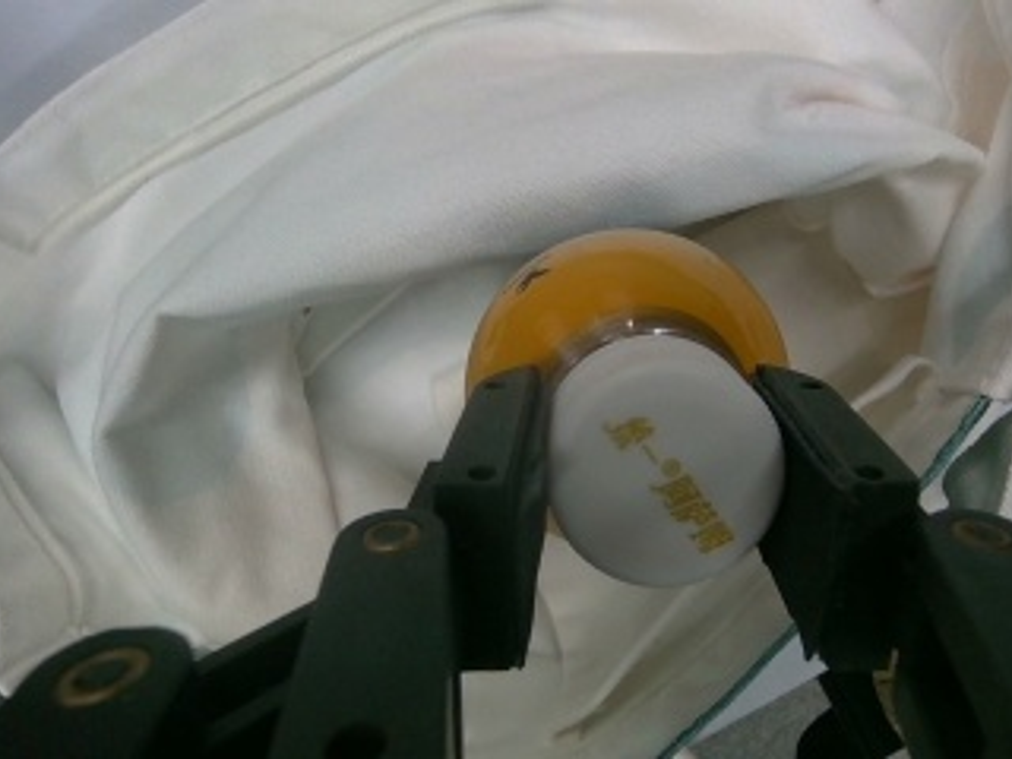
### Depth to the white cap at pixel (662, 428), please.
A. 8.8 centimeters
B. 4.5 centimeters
A

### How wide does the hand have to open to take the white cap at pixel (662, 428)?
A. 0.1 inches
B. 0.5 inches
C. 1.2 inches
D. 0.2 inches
C

